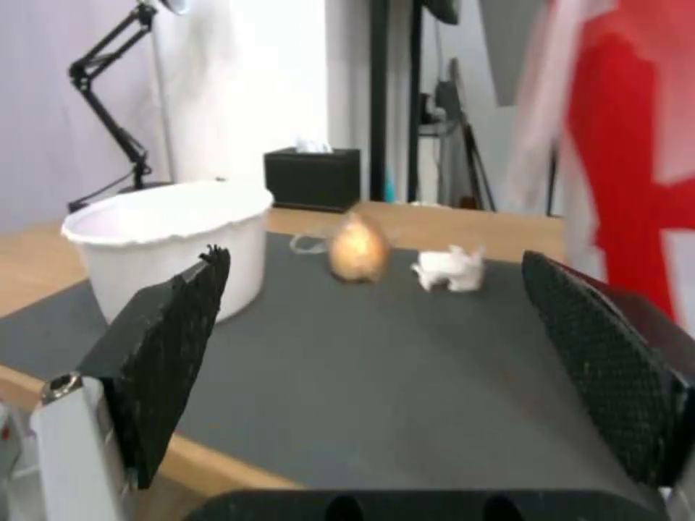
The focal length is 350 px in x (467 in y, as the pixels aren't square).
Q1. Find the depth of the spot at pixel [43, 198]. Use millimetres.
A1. 1160mm

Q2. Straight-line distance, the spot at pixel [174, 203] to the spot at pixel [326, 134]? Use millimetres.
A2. 465mm

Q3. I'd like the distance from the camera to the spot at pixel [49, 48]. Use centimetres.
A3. 109.1cm

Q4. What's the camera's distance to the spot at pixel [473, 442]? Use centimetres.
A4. 27.6cm

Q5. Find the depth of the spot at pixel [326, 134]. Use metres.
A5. 0.911m

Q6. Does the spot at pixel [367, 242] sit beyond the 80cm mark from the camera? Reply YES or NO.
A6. NO

